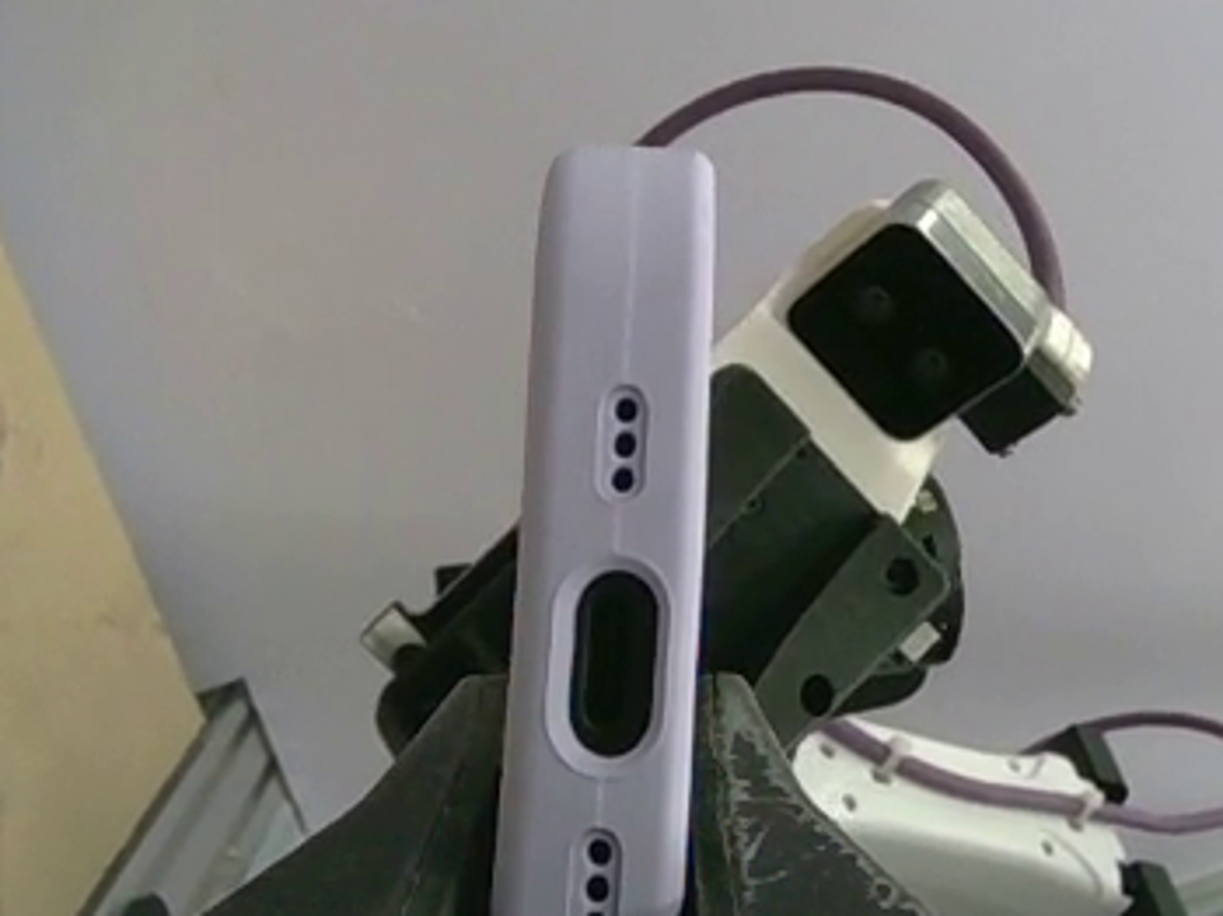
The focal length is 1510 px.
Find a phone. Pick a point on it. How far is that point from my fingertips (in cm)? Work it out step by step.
Where the fingertips would meet: pixel (610, 706), depth ≈ 14.8 cm
Phone: pixel (599, 697), depth ≈ 9.5 cm
Forward = object depth - fingertip depth = 9.5 - 14.8 = -5.3 cm
Right of the fingertips ≈ 0.2 cm
Down from the fingertips ≈ -0.9 cm
Distance = sqrt(forward^2 + right^2 + down^2) = sqrt((-5.3)^2 + 0.2^2 + (-0.9)^2) = 5.4 cm
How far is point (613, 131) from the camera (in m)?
0.753
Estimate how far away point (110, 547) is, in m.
0.728
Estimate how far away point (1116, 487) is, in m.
0.806
